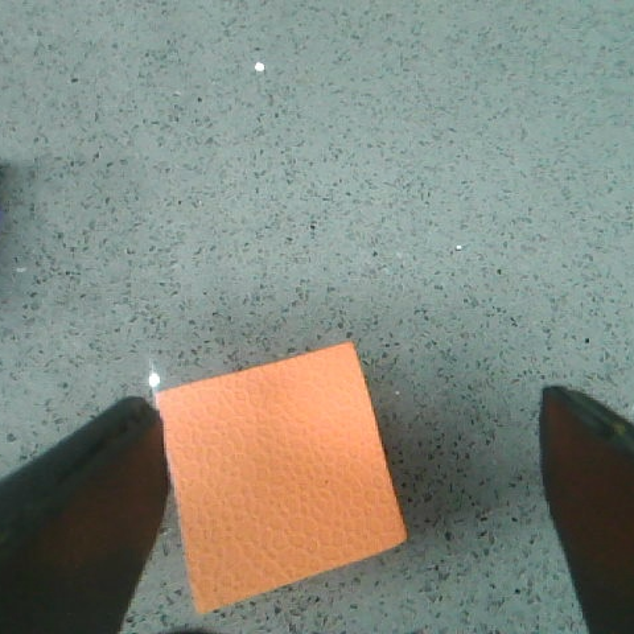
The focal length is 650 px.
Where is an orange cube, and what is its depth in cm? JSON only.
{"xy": [284, 489], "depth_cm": 17.9}
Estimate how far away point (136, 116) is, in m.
0.295
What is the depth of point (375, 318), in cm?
27.0
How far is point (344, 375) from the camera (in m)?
0.194
